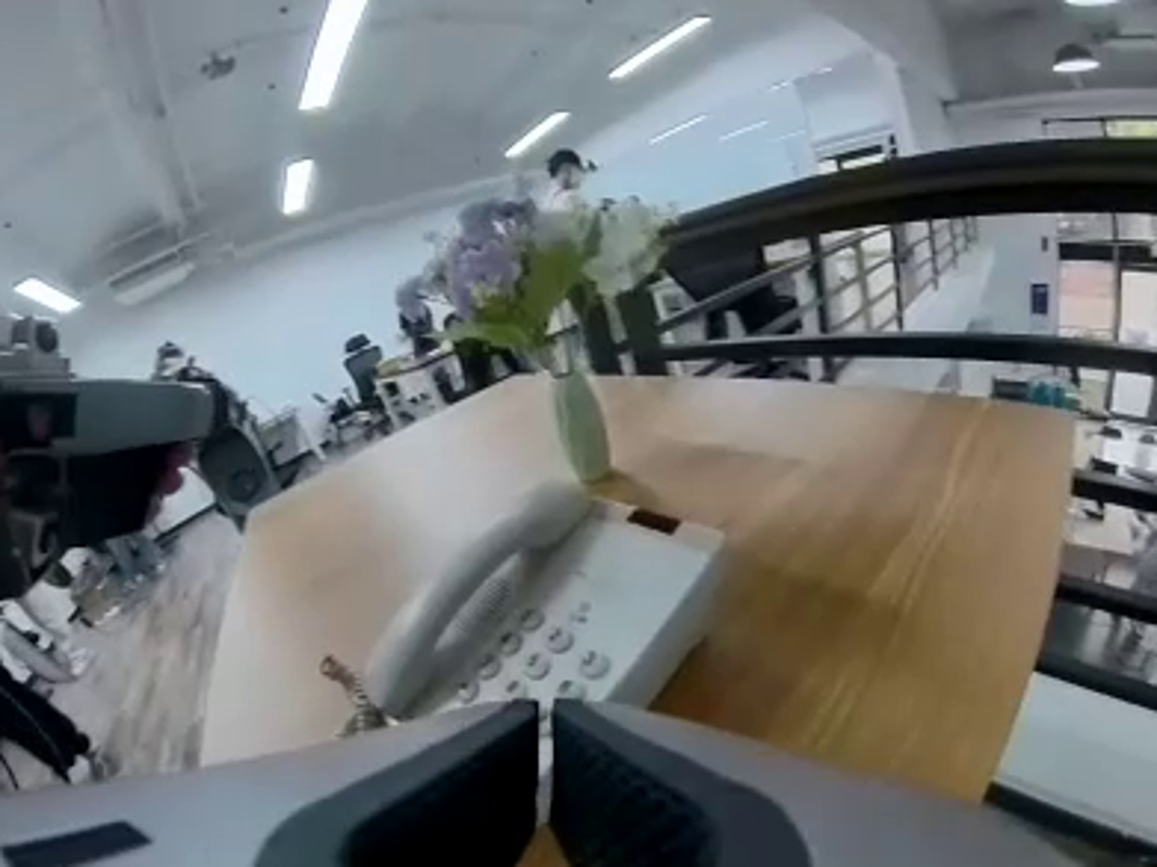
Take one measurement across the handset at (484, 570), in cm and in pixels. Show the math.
Physical span: about 19.4 cm
Endpoints: (372, 697), (563, 483)
Apparent span = sqrt((563 - 372)^2 + (697 - 483)^2) = 287 px
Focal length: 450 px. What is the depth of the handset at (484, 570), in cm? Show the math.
Depth = focal length * physical span / apparent span = 450 * 19.4 / 287 = 30.4 cm
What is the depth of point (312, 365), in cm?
501.4
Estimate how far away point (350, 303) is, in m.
5.11
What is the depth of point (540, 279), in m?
0.38
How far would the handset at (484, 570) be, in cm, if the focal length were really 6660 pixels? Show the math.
Depth = focal length * physical span / apparent span = 6660 * 19.4 / 287 = 450.2 cm
